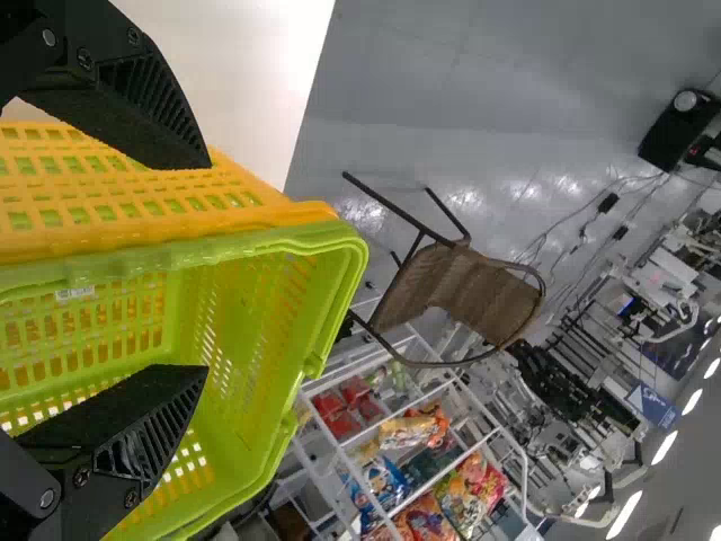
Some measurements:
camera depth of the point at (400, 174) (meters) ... 1.85
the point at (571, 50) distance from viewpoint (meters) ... 2.04
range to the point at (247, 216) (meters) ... 0.24
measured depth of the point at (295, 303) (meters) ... 0.33
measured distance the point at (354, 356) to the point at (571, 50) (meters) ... 1.91
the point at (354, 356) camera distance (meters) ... 2.57
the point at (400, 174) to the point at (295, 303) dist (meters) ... 1.59
